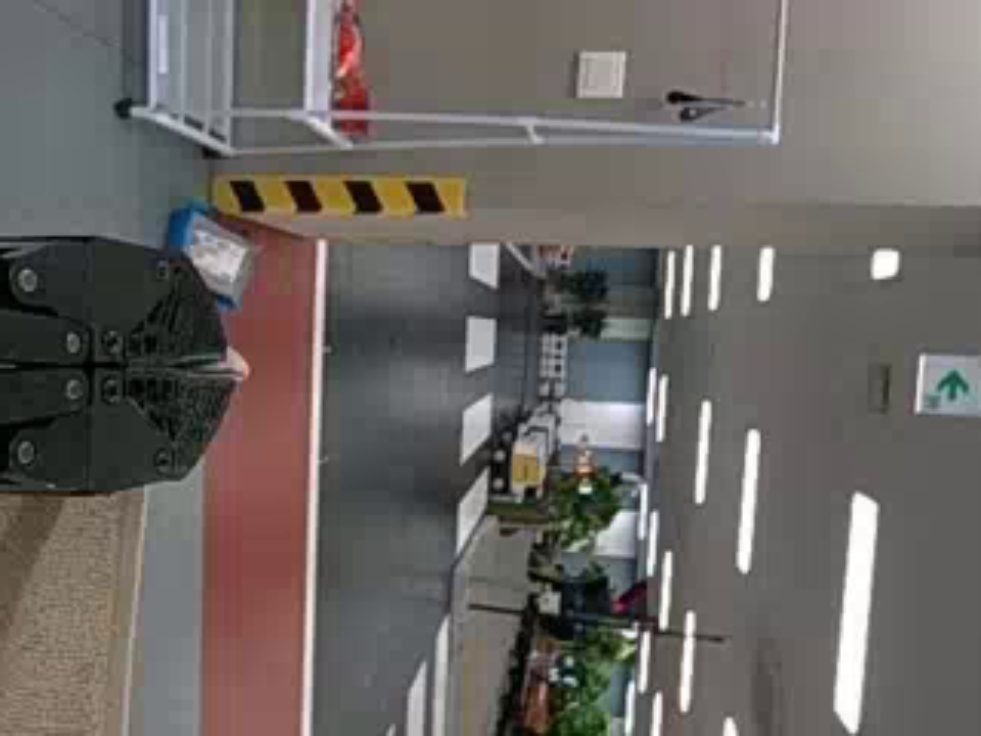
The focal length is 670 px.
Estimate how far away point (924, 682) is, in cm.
286.3
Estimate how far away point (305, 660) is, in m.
3.04
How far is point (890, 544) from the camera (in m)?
3.25
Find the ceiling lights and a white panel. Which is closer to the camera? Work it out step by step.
Ceiling lights: at (859, 611), depth ≈ 348.3 cm
White panel: at (970, 363), depth ≈ 245.1 cm
Comparison: 245.1 < 348.3
Closer: white panel
